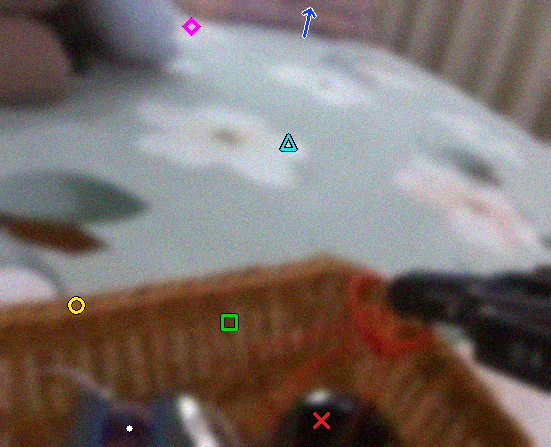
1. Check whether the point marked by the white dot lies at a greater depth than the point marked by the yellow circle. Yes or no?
No
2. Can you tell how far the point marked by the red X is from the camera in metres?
About 0.206m.
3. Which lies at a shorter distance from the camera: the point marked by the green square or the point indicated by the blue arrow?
It's the point marked by the green square.
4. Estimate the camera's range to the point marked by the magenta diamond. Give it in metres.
Estimated at 1.049m.
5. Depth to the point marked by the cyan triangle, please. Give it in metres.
Roughly 0.585m.
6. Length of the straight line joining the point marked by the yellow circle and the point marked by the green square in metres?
Looks like 0.076m.
